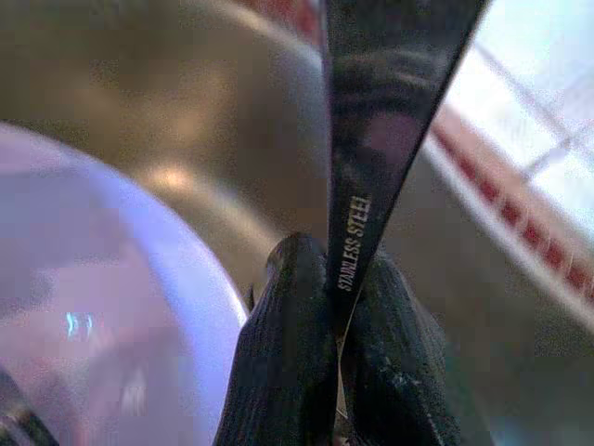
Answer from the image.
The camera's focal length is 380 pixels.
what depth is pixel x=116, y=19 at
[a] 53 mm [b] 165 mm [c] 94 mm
[b]
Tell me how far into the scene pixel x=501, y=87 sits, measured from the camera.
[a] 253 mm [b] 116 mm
[a]
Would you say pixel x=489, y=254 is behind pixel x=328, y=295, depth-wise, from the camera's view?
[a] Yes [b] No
[a]
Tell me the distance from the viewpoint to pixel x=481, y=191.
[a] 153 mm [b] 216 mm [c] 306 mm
[b]
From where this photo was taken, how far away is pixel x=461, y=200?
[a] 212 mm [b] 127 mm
[a]
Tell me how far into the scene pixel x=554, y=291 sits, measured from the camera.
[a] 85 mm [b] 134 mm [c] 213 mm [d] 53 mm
[c]
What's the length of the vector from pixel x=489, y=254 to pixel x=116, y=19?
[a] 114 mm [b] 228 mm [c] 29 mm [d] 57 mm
[b]
